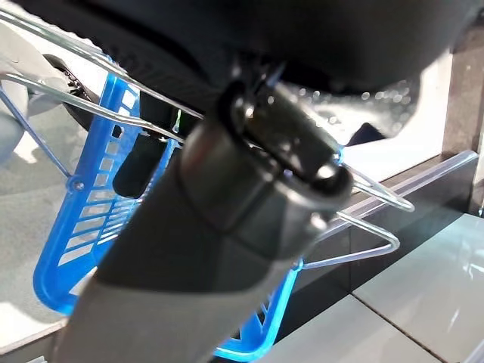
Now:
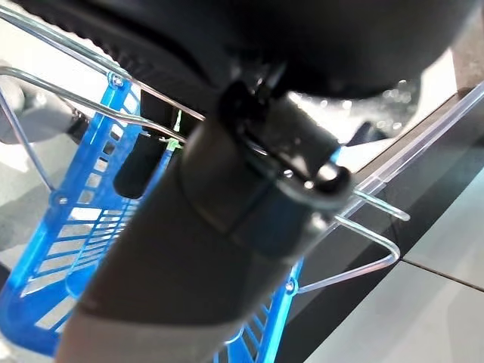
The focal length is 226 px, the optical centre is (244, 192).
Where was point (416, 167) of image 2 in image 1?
[385, 214]
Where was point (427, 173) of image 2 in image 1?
[394, 221]
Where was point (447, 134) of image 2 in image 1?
[421, 190]
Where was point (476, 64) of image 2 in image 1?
[463, 134]
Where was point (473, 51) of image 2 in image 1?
[465, 119]
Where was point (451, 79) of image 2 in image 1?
[440, 139]
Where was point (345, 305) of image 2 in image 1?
[292, 324]
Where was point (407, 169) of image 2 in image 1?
[378, 214]
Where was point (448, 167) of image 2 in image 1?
[414, 220]
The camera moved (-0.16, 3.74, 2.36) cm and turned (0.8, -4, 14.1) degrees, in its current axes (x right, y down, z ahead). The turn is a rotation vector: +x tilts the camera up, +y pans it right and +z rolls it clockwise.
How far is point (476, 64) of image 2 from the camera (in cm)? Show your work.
Same point in image 1: (463, 134)
Lens distortion: too large to triangulate
Estimated depth ≈ 92.4 cm
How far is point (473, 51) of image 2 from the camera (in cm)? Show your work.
Same point in image 1: (465, 119)
Lens distortion: too large to triangulate
Estimated depth ≈ 90.7 cm
